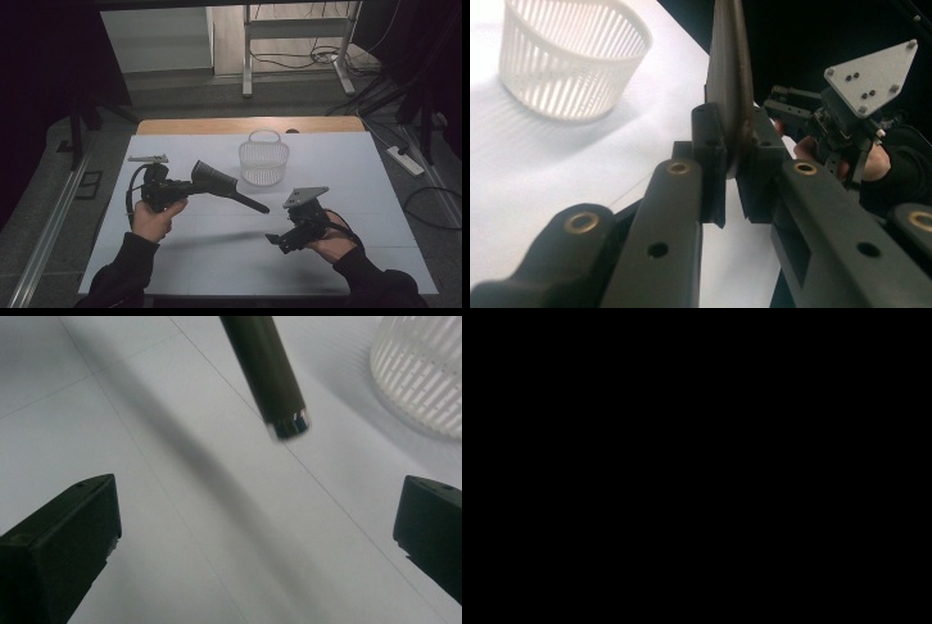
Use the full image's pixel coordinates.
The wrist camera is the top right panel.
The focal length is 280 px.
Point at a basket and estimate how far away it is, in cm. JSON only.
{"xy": [573, 58], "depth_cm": 22.3}
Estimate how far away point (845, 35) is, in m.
1.02
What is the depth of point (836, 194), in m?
0.07
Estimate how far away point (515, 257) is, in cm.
20.0
